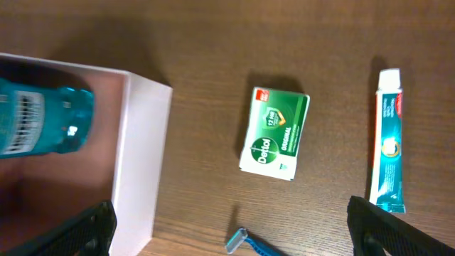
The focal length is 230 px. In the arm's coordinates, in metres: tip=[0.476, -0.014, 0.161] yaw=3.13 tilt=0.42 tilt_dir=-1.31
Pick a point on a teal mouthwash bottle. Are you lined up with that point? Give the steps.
Teal mouthwash bottle: pixel (46, 114)
Where the gripper would land: (243, 158)
Gap right in the picture ≈ -0.187 m
Gap up in the picture ≈ 0.043 m
Picture right, in the arm's axes = (cos(yaw), sin(yaw)) = (cos(3.13), sin(3.13)) = (-1.000, 0.012)
Picture up, in the arm's axes = (-sin(yaw), cos(yaw)) = (-0.012, -1.000)
Move = gap right × picture right + gap up × picture up = -0.187 × (-1.000, 0.012) + 0.043 × (-0.012, -1.000) = (0.186, -0.045) m
New position = tip + move = (0.476, -0.014) + (0.186, -0.045) = (0.662, -0.059) m
Distance to move = √(0.186² + (-0.045)²) = 0.191 m
Lined up (within 0.02 m)? 0.191 ≥ 0.02, so no
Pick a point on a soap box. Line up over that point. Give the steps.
Soap box: pixel (279, 109)
Where the gripper would land: (243, 158)
Gap right in the picture ≈ 0.035 m
Gap up in the picture ≈ 0.049 m
Picture right, in the arm's axes = (cos(yaw), sin(yaw)) = (cos(3.13), sin(3.13)) = (-1.000, 0.012)
Picture up, in the arm's axes = (-sin(yaw), cos(yaw)) = (-0.012, -1.000)
Move = gap right × picture right + gap up × picture up = 0.035 × (-1.000, 0.012) + 0.049 × (-0.012, -1.000) = (-0.036, -0.049) m
New position = tip + move = (0.476, -0.014) + (-0.036, -0.049) = (0.440, -0.063) m
Distance to move = √((-0.036)² + (-0.049)²) = 0.061 m
Lined up before the move (within 0.02 m)? 0.061 ≥ 0.02, so no
